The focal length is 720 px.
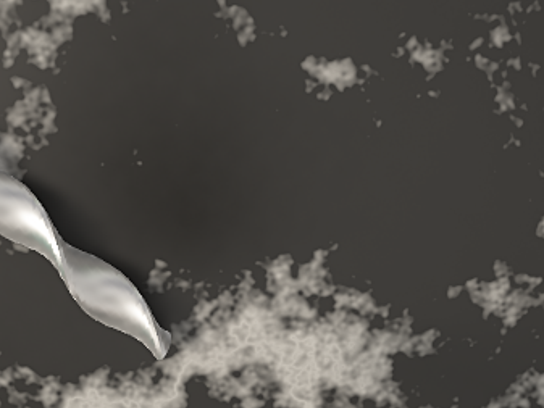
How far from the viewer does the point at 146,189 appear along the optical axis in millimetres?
167

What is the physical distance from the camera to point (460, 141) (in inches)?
6.97

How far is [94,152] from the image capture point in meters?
0.162

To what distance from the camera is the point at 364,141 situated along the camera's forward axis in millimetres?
173

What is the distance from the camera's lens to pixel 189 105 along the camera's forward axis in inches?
6.43

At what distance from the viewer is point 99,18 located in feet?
0.507
